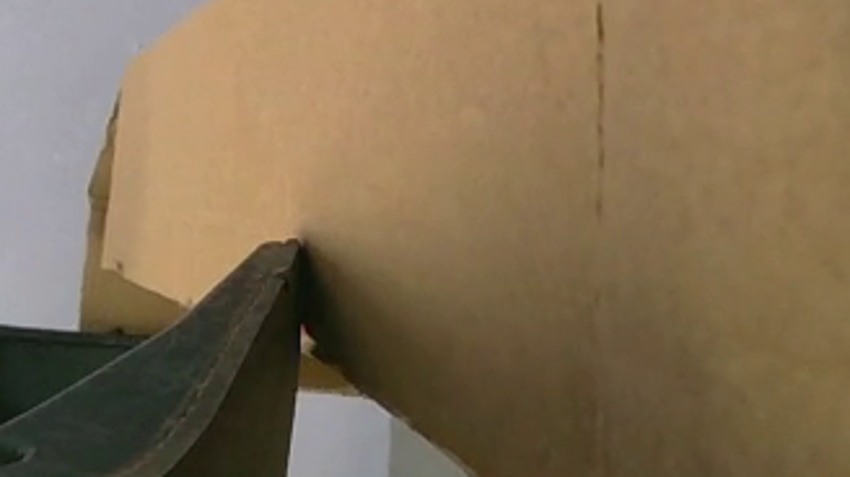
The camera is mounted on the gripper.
1. Say whether the cardboard at (745, 125) is less than 0.04 m from the pincer tips.
[a] Yes
[b] No
[b] No
